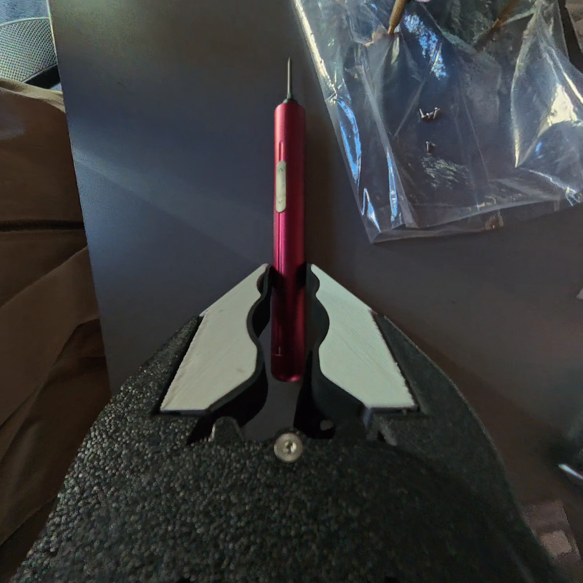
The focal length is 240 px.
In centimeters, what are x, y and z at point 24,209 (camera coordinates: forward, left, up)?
(15.1, 16.4, 5.1)

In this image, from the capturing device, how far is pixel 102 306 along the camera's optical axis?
0.15 m

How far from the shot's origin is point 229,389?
0.07 m

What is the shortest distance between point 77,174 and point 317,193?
0.530ft

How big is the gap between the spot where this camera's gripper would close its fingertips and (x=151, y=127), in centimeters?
13.5

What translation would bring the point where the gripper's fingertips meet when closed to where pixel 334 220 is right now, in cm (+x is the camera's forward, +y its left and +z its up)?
(0.6, -2.9, 3.1)

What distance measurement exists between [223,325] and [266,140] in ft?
0.45

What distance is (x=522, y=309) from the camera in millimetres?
151

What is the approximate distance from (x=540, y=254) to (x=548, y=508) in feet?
0.49

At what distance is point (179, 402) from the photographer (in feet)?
0.21

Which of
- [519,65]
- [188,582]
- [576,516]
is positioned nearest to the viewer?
[188,582]

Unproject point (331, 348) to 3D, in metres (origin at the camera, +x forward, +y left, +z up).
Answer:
(0.080, -0.013, -0.019)

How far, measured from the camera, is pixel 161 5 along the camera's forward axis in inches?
6.82

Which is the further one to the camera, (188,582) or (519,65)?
(519,65)

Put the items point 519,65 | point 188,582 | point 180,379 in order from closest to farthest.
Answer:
point 188,582 < point 180,379 < point 519,65

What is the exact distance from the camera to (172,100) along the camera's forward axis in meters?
0.17

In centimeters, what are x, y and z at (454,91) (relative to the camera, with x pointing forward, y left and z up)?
(16.3, -10.9, 13.4)

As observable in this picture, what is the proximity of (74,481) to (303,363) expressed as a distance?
4.01 inches

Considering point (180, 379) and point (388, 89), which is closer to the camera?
point (180, 379)

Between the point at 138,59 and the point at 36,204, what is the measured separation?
0.12 m

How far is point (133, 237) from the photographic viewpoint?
0.522 feet

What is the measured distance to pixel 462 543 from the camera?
0.04 m

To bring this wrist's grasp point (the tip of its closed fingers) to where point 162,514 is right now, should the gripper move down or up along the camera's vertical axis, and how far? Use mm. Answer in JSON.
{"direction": "down", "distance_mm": 54}

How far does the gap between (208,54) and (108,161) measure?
0.332 ft

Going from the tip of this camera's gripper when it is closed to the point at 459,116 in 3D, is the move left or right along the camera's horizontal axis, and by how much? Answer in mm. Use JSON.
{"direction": "right", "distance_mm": 112}

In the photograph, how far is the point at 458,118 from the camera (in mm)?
162
